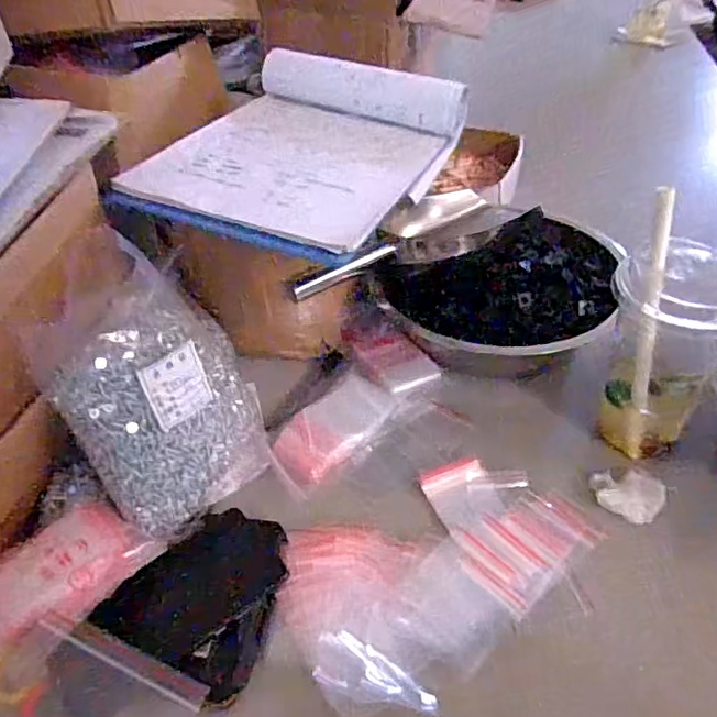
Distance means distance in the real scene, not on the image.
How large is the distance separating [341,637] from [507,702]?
0.356 ft

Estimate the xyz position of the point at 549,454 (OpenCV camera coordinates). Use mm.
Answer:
(160, 81, 519)

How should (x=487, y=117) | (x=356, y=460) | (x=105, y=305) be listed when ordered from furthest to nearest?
(x=487, y=117) → (x=356, y=460) → (x=105, y=305)

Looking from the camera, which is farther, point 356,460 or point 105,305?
point 356,460

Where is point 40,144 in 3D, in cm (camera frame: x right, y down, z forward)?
(-24.0, -16.1, 46.5)

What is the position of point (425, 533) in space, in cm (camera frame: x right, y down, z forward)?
(4.9, 13.0, 45.9)

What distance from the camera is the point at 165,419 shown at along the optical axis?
42.0 cm

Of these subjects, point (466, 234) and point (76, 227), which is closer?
point (76, 227)

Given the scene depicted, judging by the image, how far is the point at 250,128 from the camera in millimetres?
606

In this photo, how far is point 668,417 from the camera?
1.586 ft

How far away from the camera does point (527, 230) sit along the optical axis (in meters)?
0.60

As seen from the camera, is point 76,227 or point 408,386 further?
point 408,386

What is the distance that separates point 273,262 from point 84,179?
17.4 centimetres

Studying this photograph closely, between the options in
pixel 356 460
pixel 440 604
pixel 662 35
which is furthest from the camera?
pixel 662 35

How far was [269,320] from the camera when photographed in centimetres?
59.0

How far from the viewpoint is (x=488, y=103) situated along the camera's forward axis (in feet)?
4.75

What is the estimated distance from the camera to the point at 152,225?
538mm

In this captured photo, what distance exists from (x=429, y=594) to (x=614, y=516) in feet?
0.52

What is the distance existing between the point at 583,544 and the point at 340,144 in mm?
421

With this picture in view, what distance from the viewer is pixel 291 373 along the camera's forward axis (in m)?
0.60

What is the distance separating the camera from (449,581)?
428 mm

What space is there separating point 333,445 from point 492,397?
154 mm

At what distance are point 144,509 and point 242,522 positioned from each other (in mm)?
71
